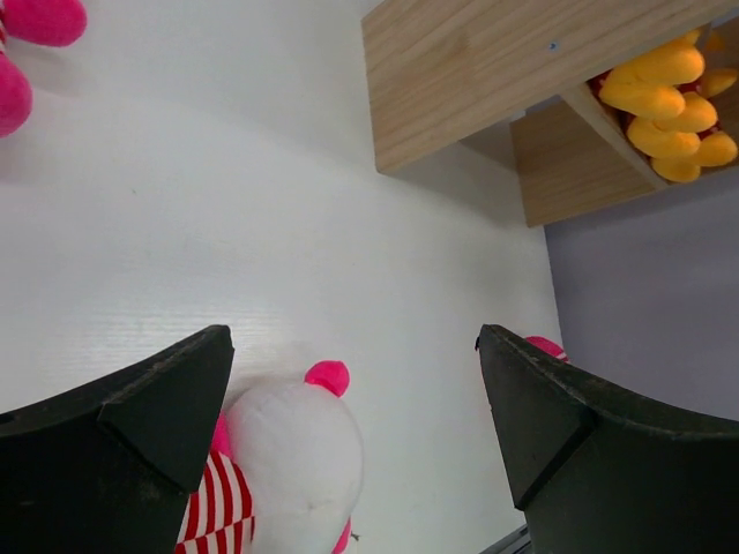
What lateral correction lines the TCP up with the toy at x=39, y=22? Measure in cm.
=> Left by 17.2 centimeters
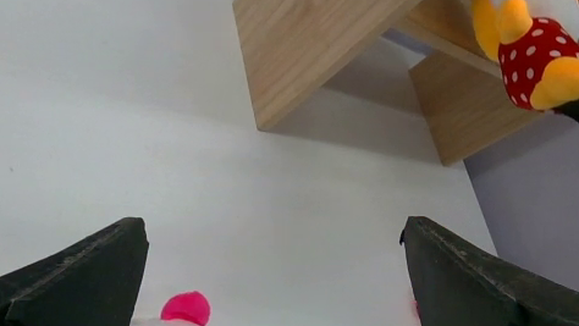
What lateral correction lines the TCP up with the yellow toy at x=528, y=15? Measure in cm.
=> Right by 20.5 centimeters
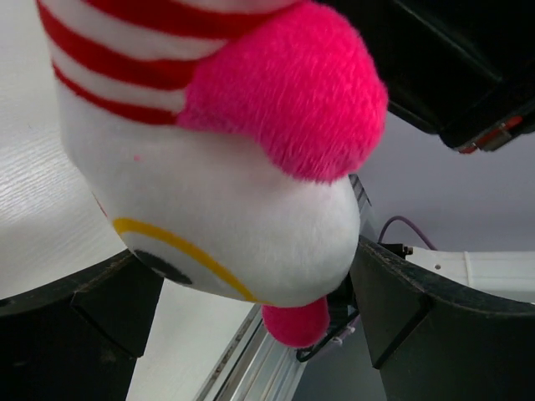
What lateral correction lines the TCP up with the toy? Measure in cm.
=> Left by 0.4 centimeters
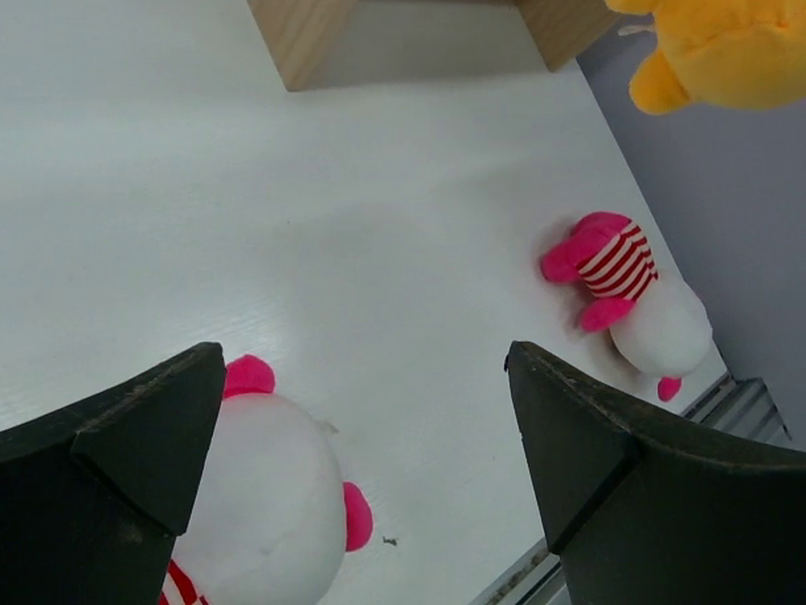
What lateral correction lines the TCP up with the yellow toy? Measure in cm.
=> Right by 16.0 centimeters
